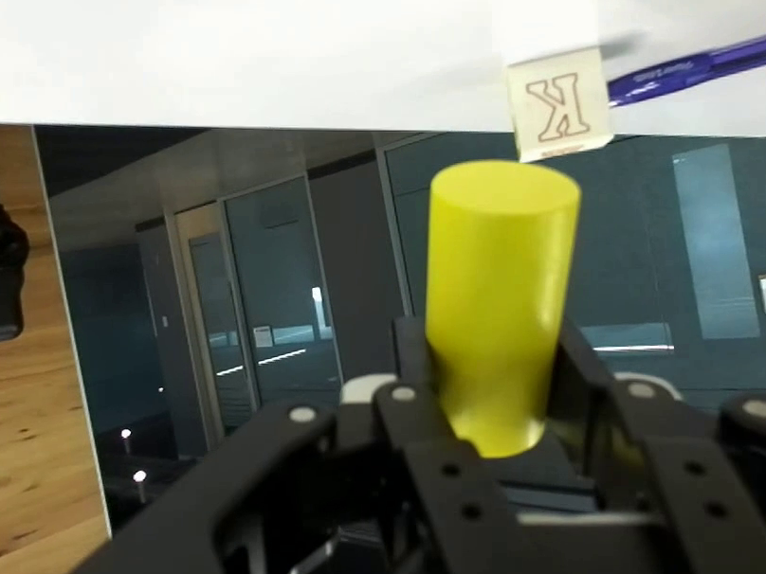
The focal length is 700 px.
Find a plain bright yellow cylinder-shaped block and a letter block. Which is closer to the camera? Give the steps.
Plain bright yellow cylinder-shaped block: at (502, 281), depth ≈ 13.4 cm
Letter block: at (560, 104), depth ≈ 22.6 cm
Comparison: 13.4 < 22.6
Answer: plain bright yellow cylinder-shaped block
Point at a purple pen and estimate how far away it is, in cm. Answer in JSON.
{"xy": [697, 73], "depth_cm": 26.3}
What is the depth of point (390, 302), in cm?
416.0
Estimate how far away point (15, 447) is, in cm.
139.5
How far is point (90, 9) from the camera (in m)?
0.131
